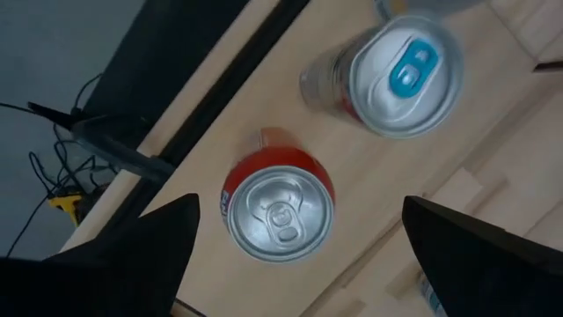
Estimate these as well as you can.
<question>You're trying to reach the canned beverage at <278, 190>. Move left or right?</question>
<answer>It's left for the canned beverage at <278, 190>.</answer>
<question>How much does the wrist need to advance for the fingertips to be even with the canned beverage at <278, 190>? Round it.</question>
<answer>0.03 m along the approach axis.</answer>
